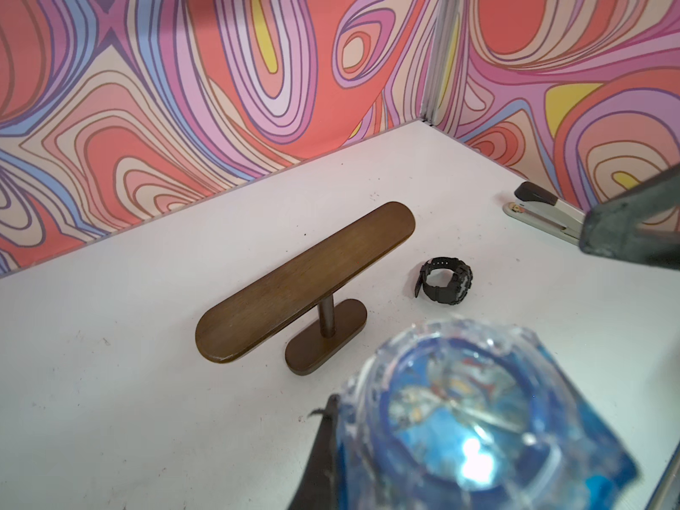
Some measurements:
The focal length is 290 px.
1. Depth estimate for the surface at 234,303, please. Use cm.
24.9
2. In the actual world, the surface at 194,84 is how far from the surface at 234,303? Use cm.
44.5
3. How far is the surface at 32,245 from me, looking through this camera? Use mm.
500
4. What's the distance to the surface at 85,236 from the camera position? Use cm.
53.7
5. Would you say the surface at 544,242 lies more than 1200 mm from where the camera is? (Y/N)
N
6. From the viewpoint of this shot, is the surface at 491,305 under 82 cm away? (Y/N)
Y
